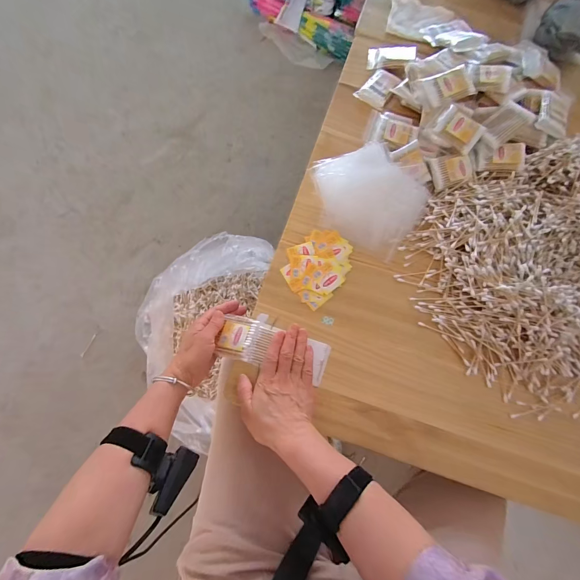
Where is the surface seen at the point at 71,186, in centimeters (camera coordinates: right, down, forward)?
(-84.0, -39.9, 114.1)

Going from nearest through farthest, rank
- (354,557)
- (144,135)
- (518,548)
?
(354,557), (518,548), (144,135)

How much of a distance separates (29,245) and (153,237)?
49.1 centimetres

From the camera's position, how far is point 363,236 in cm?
48.5

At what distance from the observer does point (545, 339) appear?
1.402 feet

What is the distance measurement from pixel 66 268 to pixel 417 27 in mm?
1231

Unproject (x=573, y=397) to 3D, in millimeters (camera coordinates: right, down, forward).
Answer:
(404, 153, 423)

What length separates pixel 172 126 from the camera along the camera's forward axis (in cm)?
119.6

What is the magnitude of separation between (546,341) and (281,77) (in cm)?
132.5

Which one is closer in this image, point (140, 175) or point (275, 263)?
point (275, 263)

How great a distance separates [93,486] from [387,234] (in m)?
0.49

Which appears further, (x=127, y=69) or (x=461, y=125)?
(x=127, y=69)

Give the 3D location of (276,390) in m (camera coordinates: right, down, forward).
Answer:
(-0.018, 0.134, 0.394)

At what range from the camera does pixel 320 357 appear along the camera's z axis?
0.44 meters

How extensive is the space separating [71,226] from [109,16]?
107.7cm

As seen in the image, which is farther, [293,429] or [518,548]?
[518,548]

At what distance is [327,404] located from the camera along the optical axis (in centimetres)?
42.6

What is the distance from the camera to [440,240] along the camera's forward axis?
0.48 metres

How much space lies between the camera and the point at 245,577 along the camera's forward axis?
0.35m

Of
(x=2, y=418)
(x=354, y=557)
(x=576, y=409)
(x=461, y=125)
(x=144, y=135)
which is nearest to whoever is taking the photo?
(x=354, y=557)

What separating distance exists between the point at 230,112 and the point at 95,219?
66.5cm

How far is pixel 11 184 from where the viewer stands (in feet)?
4.08

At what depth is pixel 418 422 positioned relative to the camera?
414 mm
